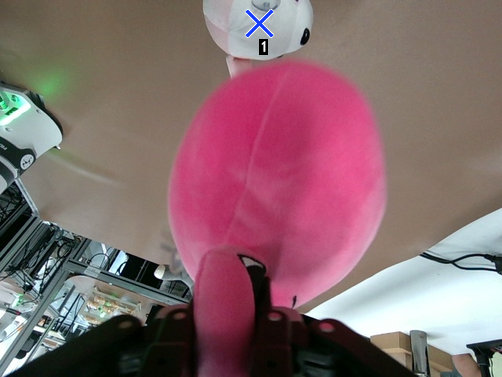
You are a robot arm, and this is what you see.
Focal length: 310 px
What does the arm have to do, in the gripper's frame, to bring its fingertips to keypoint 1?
1.6 centimetres right, then 21.1 centimetres up, then 14.2 centimetres forward
